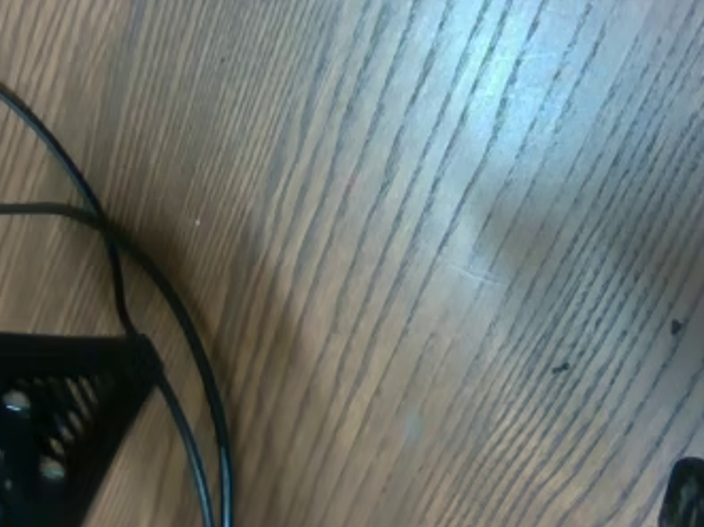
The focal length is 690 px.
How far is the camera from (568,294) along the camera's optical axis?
0.232 m

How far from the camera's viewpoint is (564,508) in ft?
0.809

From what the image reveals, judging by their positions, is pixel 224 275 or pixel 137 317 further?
pixel 137 317

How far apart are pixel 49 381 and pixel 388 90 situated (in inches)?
5.75

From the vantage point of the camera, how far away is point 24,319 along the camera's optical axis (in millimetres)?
344

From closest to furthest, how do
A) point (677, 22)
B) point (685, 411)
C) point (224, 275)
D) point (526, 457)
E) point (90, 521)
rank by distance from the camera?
point (677, 22), point (685, 411), point (526, 457), point (224, 275), point (90, 521)

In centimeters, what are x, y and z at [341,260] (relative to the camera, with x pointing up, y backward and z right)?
(0.1, -26.4, -0.4)

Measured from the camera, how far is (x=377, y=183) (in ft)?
0.826

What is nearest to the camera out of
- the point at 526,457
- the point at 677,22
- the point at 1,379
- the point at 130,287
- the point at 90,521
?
the point at 1,379

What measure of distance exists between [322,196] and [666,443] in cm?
14.5

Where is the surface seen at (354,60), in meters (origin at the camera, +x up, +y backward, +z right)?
(0.073, -0.246, 0.001)

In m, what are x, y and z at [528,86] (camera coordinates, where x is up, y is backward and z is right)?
(0.058, -0.223, 0.057)

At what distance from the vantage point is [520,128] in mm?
227

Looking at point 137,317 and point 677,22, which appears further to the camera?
point 137,317

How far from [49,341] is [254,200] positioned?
0.327ft

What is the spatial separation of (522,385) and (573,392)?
0.017 metres

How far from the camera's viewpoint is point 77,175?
309 mm

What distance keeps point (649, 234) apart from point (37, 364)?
18.8 cm

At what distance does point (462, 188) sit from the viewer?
239 mm

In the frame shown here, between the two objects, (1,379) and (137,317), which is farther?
(137,317)

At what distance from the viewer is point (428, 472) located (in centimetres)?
26.6

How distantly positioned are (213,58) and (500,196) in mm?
126

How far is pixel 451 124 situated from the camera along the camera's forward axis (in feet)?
0.774
